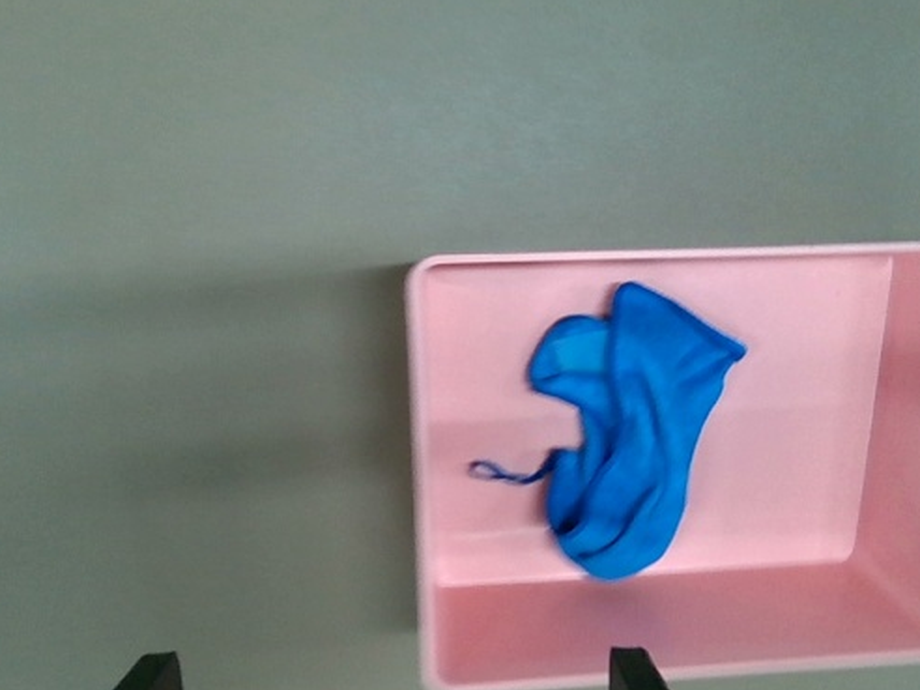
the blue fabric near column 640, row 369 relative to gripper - 13 cm to the right; 5 cm up; 28 cm forward
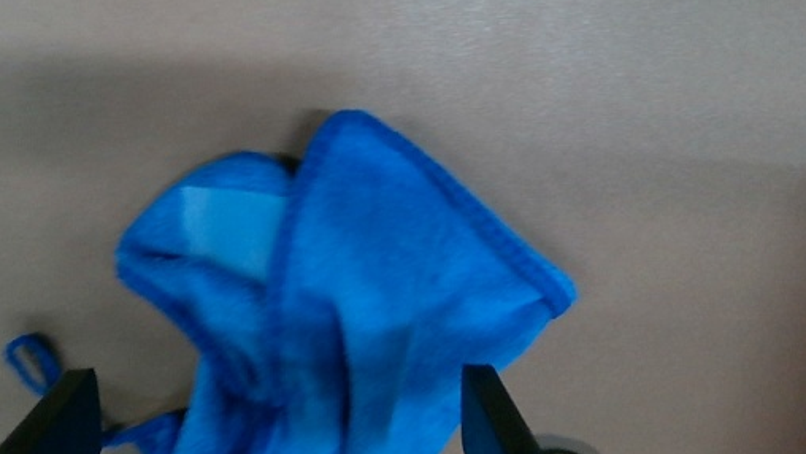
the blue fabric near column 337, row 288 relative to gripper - 2 cm to the right; 2 cm up; 1 cm forward
